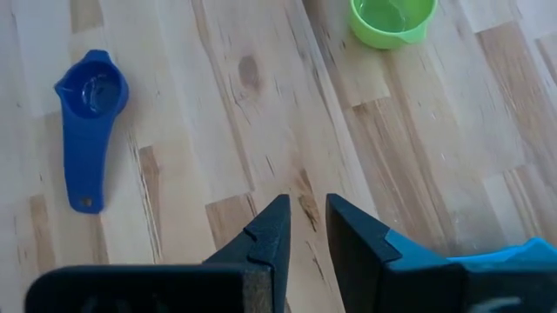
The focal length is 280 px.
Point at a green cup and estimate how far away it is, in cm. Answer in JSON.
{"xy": [389, 22], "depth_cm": 24.7}
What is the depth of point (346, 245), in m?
0.080
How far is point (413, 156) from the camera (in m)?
0.232
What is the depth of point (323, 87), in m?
0.244
